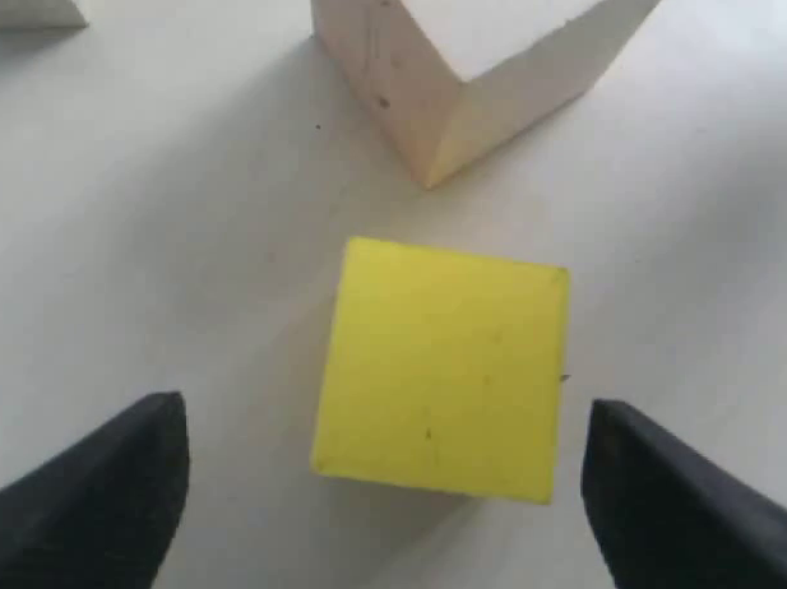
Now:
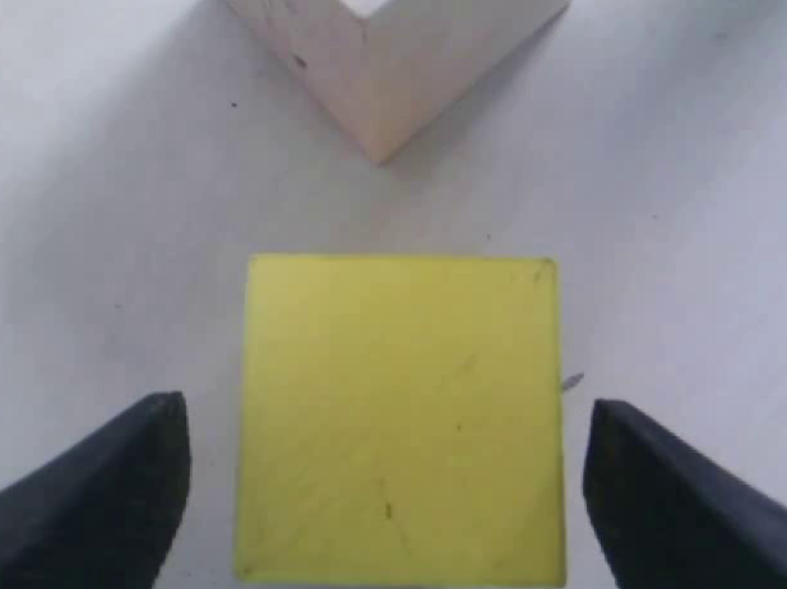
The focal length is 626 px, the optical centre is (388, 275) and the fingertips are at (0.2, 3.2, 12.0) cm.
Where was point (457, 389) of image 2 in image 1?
[487, 353]
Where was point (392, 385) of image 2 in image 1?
[441, 344]
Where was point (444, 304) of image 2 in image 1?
[485, 291]
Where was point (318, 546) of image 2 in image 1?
[375, 453]
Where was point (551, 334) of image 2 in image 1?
[560, 321]
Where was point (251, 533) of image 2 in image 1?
[327, 438]
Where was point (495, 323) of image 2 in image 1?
[520, 309]
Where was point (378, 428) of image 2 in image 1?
[427, 374]
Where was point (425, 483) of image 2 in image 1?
[457, 418]
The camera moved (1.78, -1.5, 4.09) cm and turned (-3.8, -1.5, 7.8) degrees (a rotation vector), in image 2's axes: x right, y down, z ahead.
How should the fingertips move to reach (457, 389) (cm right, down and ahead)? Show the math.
Same point in image 1: (487, 353)
Lens distortion: small
Without the rotation = (487, 353) rotated by (3.8, 1.5, -7.8) degrees = (510, 296)
Parallax in y = 296 − 389 = -93 px
Pixels from centre = 296 − 275 = 21 px
Depth = (focal length × move down − pixels from centre × move ahead) ÷ parallax = (626 × (-1.5) − 21 × 4.09) ÷ (-93) = (-939 − 85.89) ÷ (-93) = -1024.89 ÷ (-93) = 11.0 cm
Right of the camera = (x − centre x) × depth ÷ focal length = (457 − 388) × 11.0 ÷ 626 = 1.2 cm
Down from the camera = (y − centre y) × depth ÷ focal length = (389 − 275) × 11.0 ÷ 626 = 2.0 cm
From the fingertips = (right, down, depth) − fingertips = (1.2, 2.0, 11.0) − (0.2, 3.2, 12.0) = (1.0, -1.2, -1.0) cm
Between the fingers? maybe
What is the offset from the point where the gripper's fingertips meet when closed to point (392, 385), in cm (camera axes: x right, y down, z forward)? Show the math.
Same point in image 1: (441, 344)
Lens distortion: small
Without the rotation = (441, 344) rotated by (3.8, 1.5, -7.8) degrees = (463, 294)
Parallax in y = 294 − 385 = -91 px
Pixels from centre = 294 − 275 = 19 px
Depth = (focal length × move down − pixels from centre × move ahead) ÷ parallax = (626 × (-1.5) − 19 × 4.09) ÷ (-91) = (-939 − 77.71) ÷ (-91) = -1016.71 ÷ (-91) = 11.2 cm
Right of the camera = (x − centre x) × depth ÷ focal length = (392 − 388) × 11.2 ÷ 626 = 0.1 cm
Down from the camera = (y − centre y) × depth ÷ focal length = (385 − 275) × 11.2 ÷ 626 = 2.0 cm
From the fingertips = (right, down, depth) − fingertips = (0.1, 2.0, 11.2) − (0.2, 3.2, 12.0) = (-0.1, -1.2, -0.8) cm
Between the fingers? maybe
